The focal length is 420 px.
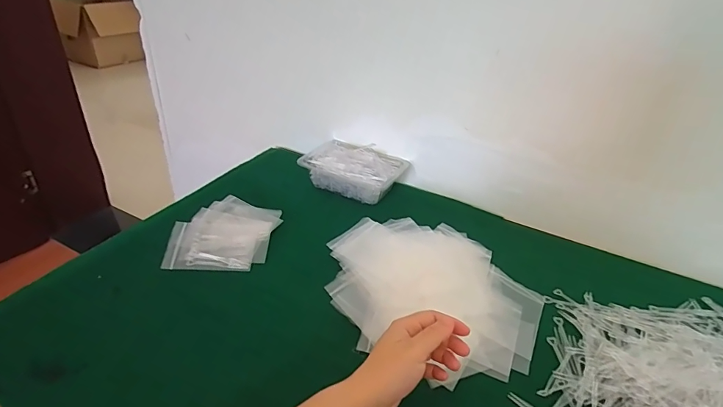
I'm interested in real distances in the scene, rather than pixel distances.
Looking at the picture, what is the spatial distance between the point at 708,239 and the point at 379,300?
1.645ft

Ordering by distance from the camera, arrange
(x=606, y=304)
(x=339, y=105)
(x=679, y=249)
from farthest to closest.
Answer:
(x=339, y=105)
(x=679, y=249)
(x=606, y=304)

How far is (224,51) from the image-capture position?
940 mm

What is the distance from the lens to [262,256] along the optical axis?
23.68 inches

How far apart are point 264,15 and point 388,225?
57.1 cm

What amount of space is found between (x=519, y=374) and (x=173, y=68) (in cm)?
91.8

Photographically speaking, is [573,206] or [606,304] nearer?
[606,304]

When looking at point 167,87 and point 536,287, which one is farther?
point 167,87

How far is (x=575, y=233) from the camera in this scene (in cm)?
69.6

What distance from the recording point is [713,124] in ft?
1.91

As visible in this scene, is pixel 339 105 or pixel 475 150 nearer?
pixel 475 150

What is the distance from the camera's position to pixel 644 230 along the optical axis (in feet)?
2.15

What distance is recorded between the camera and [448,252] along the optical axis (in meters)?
0.59

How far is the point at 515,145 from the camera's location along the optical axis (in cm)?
73.0

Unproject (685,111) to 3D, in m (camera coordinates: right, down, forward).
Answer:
(0.457, -0.130, 0.588)

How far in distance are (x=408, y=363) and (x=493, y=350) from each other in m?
0.17

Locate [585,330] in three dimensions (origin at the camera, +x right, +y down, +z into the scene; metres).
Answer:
(0.278, 0.158, 0.515)

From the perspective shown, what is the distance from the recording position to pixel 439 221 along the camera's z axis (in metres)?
0.67

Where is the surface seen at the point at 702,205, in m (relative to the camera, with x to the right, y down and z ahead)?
(0.498, 0.003, 0.609)

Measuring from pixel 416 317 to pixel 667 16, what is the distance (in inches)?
20.96

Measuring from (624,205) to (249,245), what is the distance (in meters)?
0.58

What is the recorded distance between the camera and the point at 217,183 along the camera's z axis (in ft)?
2.50

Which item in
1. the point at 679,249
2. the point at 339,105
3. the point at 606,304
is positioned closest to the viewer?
the point at 606,304
